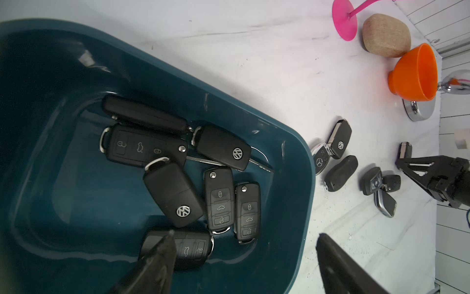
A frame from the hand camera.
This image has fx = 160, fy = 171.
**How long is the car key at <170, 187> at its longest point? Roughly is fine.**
6 centimeters

